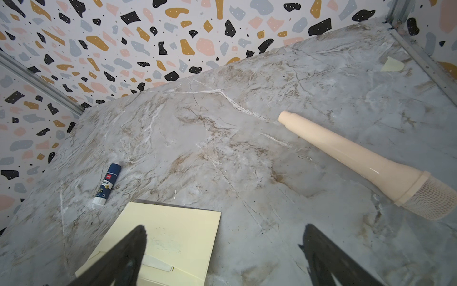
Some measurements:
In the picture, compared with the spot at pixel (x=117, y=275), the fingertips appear higher.
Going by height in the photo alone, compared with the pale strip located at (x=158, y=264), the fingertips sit higher.
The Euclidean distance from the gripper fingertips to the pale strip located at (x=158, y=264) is 0.232 metres.
